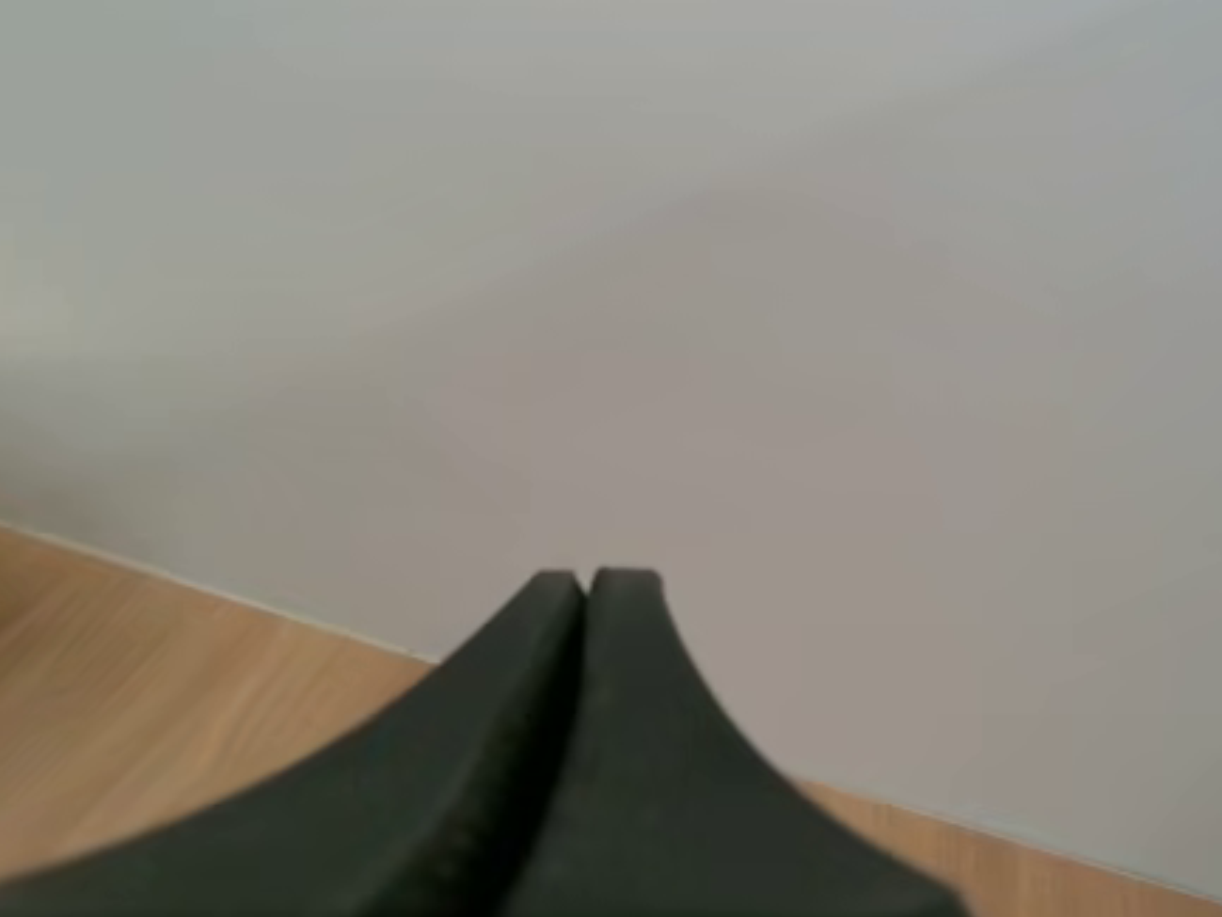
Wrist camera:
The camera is 35.7cm above the work surface.
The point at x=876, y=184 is 26.1cm above the work surface.
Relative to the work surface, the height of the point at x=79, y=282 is 13.1cm.
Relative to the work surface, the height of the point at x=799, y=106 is 28.2cm.
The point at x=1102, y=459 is 18.0cm above the work surface.
